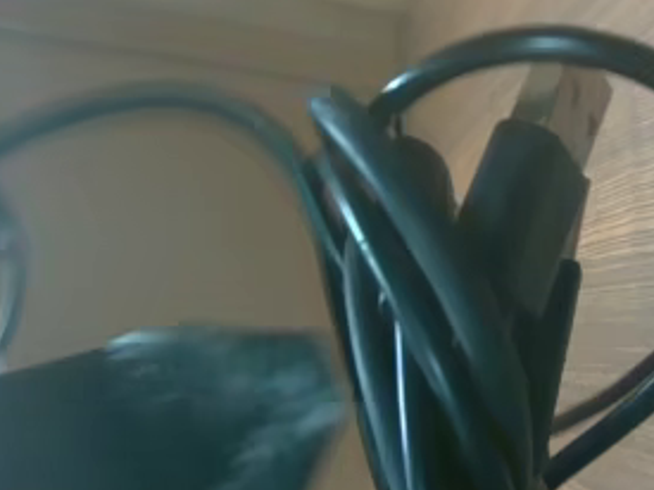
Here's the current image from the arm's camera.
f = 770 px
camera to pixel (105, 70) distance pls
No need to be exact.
It's roughly 99 centimetres from the lens.
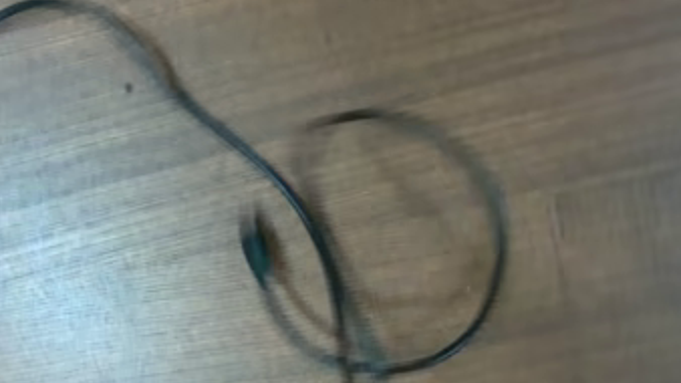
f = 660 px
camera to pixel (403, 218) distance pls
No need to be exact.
It's roughly 25 centimetres from the lens.
